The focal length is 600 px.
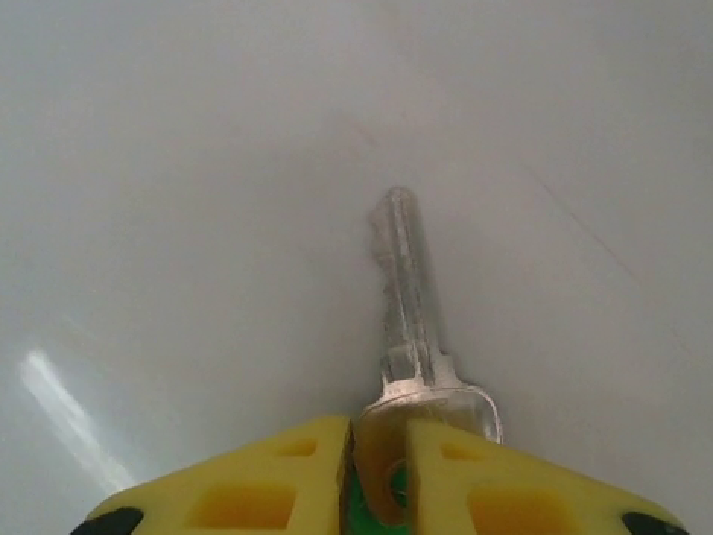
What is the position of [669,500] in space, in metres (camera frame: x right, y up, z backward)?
(0.052, -0.038, -0.098)

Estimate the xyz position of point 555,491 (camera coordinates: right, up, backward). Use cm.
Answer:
(2.3, -2.6, -7.1)

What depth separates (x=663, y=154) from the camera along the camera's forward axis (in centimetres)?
10.0

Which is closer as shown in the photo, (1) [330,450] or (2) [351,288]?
(1) [330,450]

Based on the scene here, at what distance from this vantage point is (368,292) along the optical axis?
0.102 meters

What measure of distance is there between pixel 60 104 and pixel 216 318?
4.8cm

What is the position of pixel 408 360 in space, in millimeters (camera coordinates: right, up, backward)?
(9, -15, -99)

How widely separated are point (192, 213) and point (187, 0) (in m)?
0.038

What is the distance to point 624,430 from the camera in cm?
9.9

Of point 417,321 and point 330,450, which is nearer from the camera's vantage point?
point 330,450

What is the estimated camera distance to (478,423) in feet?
0.320

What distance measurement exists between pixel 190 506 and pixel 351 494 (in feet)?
0.107

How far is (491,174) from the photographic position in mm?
101

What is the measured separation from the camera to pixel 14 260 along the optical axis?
10.5cm

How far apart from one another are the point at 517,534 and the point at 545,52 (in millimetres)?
76

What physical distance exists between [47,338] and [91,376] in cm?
1.0

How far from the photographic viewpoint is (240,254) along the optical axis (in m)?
0.103

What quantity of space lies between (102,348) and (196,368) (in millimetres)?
17

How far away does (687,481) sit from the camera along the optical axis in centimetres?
9.8

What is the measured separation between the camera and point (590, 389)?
0.100m
